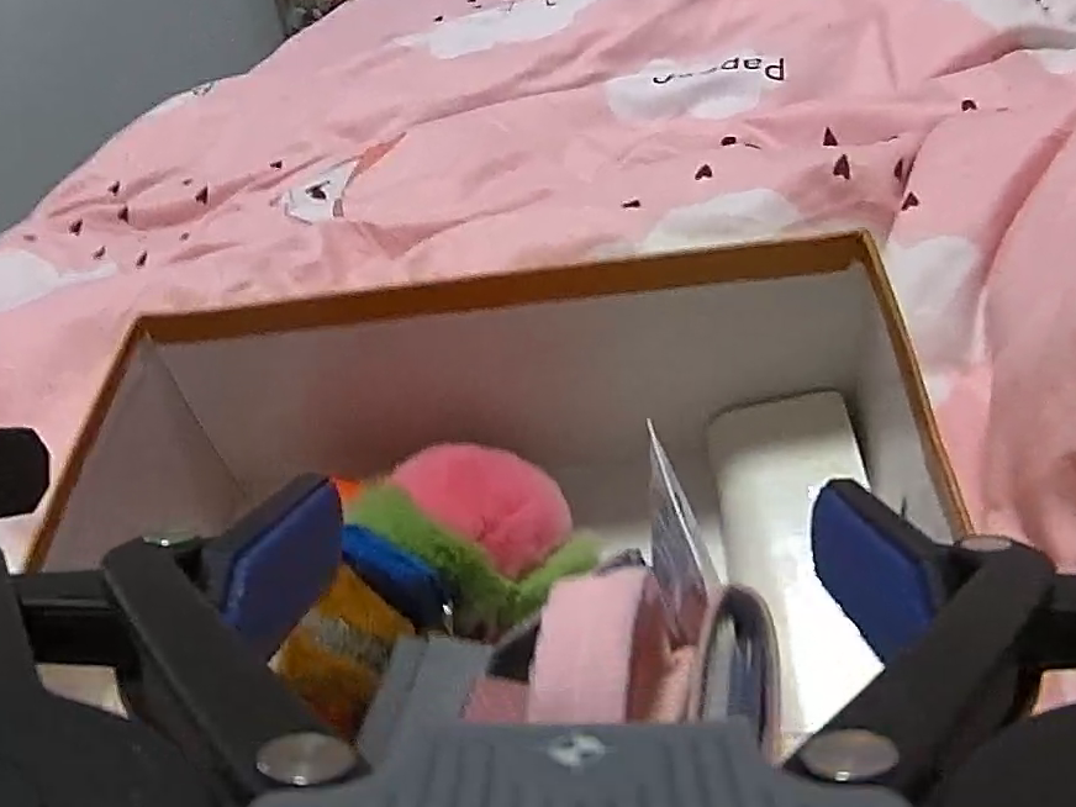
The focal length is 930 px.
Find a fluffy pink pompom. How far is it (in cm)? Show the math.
Position in the image: (483, 496)
Edges: (430, 448), (554, 548)
Size in the image = sqrt((554 - 430)^2 + (548 - 448)^2) = 159 px
Physical size: about 6.2 cm
Depth = focal length * physical size / size in the image = 930 * 6.2 / 159 = 36.3 cm
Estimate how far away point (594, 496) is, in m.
0.40
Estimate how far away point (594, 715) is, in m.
0.20
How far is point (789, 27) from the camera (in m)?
0.75
